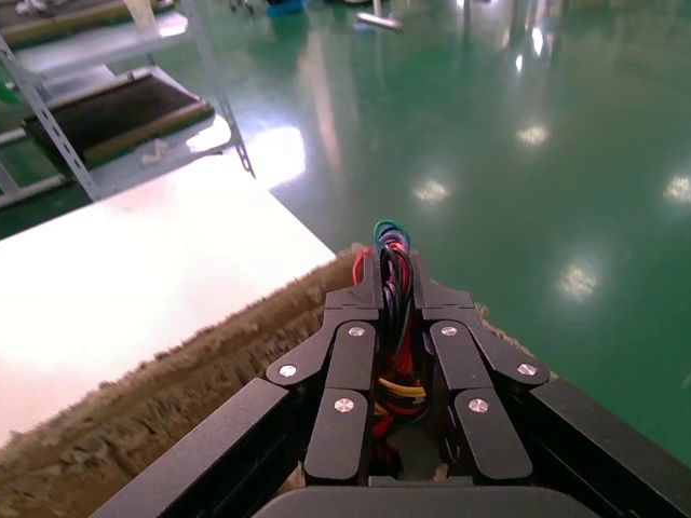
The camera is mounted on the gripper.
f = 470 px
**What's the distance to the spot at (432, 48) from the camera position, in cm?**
297.0 cm

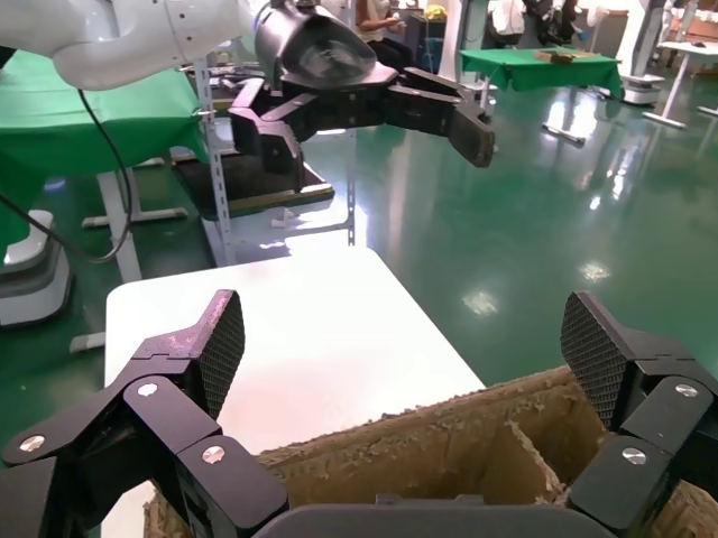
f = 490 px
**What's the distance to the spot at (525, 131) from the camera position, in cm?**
422.0 cm

